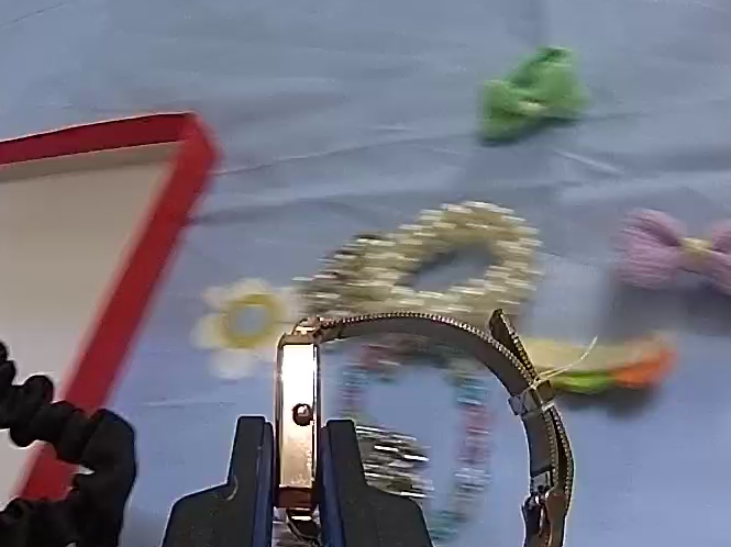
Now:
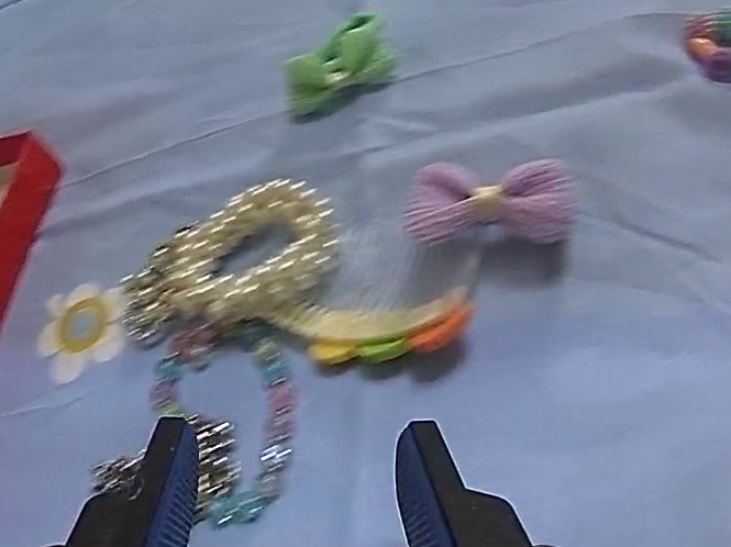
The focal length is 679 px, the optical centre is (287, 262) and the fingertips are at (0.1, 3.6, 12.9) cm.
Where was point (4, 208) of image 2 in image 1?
[167, 188]
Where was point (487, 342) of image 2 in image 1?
[679, 385]
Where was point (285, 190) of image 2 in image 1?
[486, 212]
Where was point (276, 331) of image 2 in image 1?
[473, 352]
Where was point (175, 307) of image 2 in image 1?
[365, 315]
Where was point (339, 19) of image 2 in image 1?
[523, 48]
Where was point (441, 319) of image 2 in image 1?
[646, 360]
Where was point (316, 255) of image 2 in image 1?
[523, 282]
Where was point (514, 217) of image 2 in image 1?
[718, 270]
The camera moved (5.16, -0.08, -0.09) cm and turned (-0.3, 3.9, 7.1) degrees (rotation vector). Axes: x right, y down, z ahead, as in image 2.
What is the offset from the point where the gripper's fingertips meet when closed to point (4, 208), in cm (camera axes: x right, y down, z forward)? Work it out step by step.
Same point in image 1: (167, 188)
Lens distortion: too large to triangulate
Depth by eye ≈ 28.8 cm
Right of the camera ≈ -12.8 cm
Down from the camera ≈ -2.5 cm
Offset = (right, down, depth) − fingertips = (-12.8, -2.5, 28.8) − (0.1, 3.6, 12.9) = (-12.9, -6.1, 15.9) cm
Between the fingers? no
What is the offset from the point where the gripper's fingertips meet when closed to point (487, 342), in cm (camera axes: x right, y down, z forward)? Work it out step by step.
Same point in image 1: (679, 385)
Lens distortion: too large to triangulate
Depth by eye ≈ 18.8 cm
Right of the camera ≈ 5.7 cm
Down from the camera ≈ 2.3 cm
Offset = (right, down, depth) − fingertips = (5.7, 2.3, 18.8) − (0.1, 3.6, 12.9) = (5.6, -1.3, 5.9) cm
Between the fingers? no
